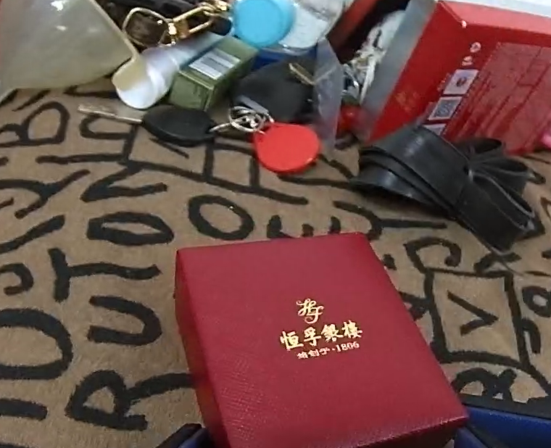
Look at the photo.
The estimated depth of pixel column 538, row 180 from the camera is 0.31 m.
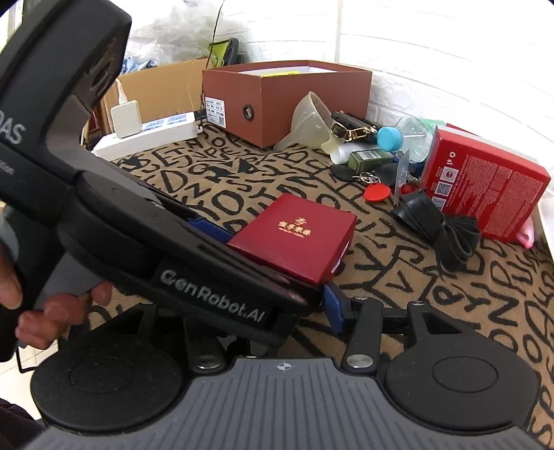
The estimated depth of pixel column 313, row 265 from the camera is 0.16 m.
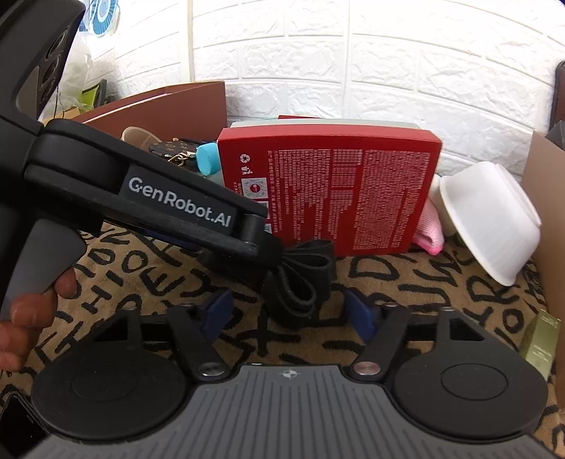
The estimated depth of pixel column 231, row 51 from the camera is 0.40 m.
